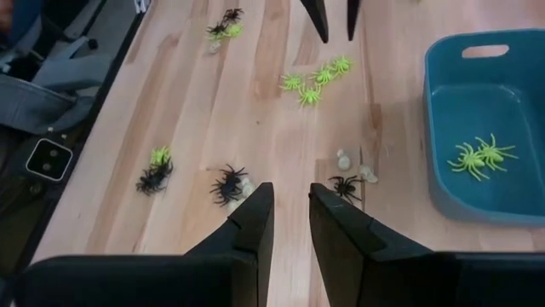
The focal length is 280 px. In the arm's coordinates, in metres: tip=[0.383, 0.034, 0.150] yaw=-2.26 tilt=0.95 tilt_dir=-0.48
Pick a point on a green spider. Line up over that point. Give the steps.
Green spider: at (472, 162)
Going straight down, the gripper lands at: (333, 265)
Gap right in the picture ≈ 0.126 m
Gap up in the picture ≈ 0.074 m
Picture right, in the arm's axes = (cos(yaw), sin(yaw)) = (cos(-2.26), sin(-2.26)) = (-0.636, -0.772)
Picture up, in the arm's axes = (-sin(yaw), cos(yaw)) = (0.772, -0.636)
Move = gap right × picture right + gap up × picture up = 0.126 × (-0.636, -0.772) + 0.074 × (0.772, -0.636) = (-0.023, -0.144) m
New position = tip + move = (0.383, 0.034) + (-0.023, -0.144) = (0.360, -0.110) m
Distance to move = √((-0.023)² + (-0.144)²) = 0.146 m
Lined up before moving (within 0.02 m)? 0.146 ≥ 0.02, so no
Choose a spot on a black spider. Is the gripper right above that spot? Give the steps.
Black spider: at (227, 190)
Going straight down, the gripper lands at: (333, 265)
Gap right in the picture ≈ -0.098 m
Gap up in the picture ≈ 0.075 m
Picture right, in the arm's axes = (cos(yaw), sin(yaw)) = (cos(-2.26), sin(-2.26)) = (-0.636, -0.772)
Picture up, in the arm's axes = (-sin(yaw), cos(yaw)) = (0.772, -0.636)
Move = gap right × picture right + gap up × picture up = -0.098 × (-0.636, -0.772) + 0.075 × (0.772, -0.636) = (0.120, 0.028) m
New position = tip + move = (0.383, 0.034) + (0.120, 0.028) = (0.503, 0.062) m
Distance to move = √(0.120² + 0.028²) = 0.123 m
Lined up (within 0.02 m)? 0.123 ≥ 0.02, so no
